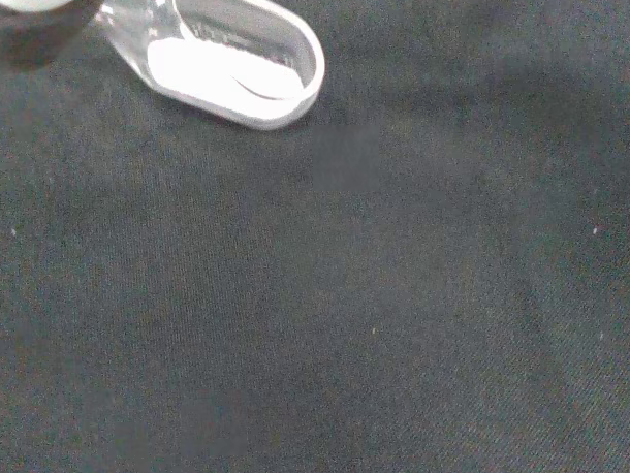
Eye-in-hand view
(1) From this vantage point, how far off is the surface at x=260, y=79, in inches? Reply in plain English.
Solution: The surface at x=260, y=79 sits 7.6 in from the camera.
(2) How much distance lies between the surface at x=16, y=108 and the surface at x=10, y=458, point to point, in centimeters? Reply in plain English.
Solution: The direct distance between the surface at x=16, y=108 and the surface at x=10, y=458 works out to 10.1 cm.
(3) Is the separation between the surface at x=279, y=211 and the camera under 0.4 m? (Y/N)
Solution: Y
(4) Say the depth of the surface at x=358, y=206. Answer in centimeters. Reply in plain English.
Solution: Along the camera's viewing axis, the surface at x=358, y=206 is 18.0 cm out.
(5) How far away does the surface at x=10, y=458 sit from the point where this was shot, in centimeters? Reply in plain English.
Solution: The depth of the surface at x=10, y=458 is 14.1 cm.
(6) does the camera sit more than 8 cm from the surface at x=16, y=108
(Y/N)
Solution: Y
